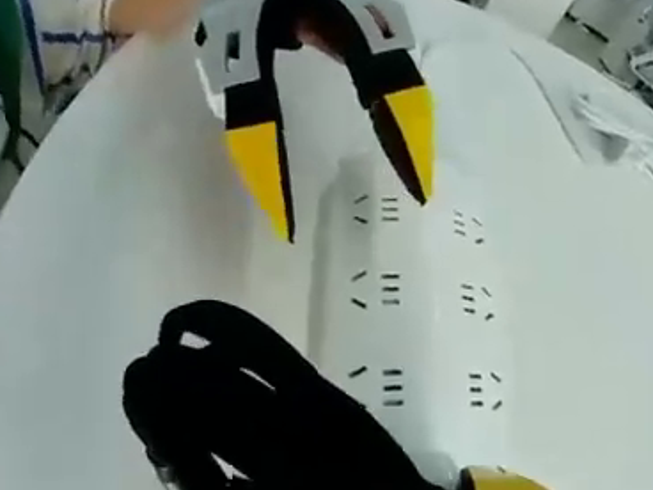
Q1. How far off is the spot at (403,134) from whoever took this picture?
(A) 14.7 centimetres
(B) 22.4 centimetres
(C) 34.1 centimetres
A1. A

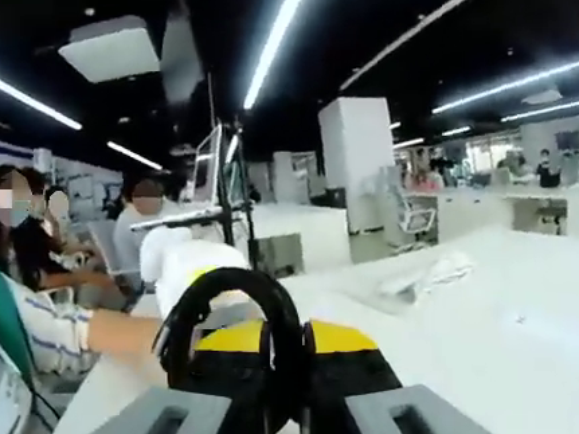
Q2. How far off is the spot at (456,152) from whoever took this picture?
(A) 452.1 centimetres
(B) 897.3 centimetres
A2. A

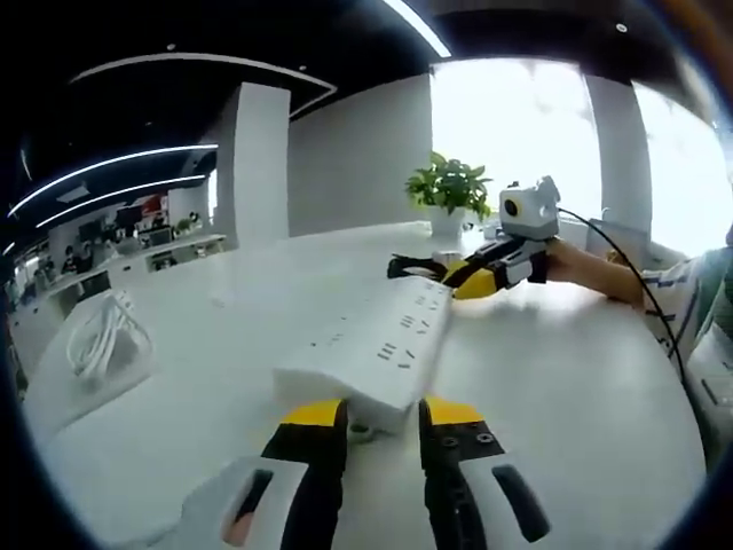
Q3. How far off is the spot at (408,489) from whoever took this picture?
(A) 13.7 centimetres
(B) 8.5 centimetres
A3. B

